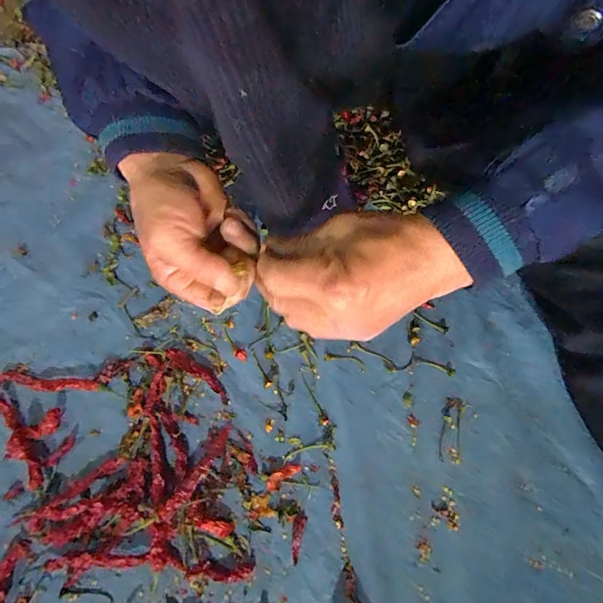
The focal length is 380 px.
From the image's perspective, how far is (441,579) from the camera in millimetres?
349

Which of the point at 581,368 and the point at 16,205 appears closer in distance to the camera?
the point at 581,368

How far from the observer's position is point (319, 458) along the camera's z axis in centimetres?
38.0

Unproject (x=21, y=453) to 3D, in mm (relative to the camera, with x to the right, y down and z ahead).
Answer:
(-273, 148, 366)

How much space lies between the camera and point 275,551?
36.0 centimetres

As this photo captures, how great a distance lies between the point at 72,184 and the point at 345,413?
44.1 cm

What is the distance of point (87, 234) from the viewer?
46.0cm

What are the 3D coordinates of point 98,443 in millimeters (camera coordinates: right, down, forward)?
(-208, 145, 385)

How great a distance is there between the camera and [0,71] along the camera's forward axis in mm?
537

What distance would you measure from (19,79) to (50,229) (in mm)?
253

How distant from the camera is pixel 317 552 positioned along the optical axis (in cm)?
35.6

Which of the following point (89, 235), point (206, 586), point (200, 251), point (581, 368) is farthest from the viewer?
point (89, 235)

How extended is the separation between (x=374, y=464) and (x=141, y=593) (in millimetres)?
249

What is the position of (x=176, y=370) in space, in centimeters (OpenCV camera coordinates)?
(-13.4, 7.4, 40.3)

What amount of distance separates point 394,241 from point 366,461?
0.807 feet

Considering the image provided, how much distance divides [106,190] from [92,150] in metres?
0.066

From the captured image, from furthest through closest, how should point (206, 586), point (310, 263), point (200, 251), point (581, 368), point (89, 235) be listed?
point (89, 235), point (581, 368), point (206, 586), point (200, 251), point (310, 263)

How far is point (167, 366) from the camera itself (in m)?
0.402

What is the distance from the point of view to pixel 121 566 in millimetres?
352

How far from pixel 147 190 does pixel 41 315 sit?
0.263m

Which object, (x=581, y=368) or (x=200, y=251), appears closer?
(x=200, y=251)

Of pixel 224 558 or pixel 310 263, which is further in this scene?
pixel 224 558

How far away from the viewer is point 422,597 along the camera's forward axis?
34.7 centimetres
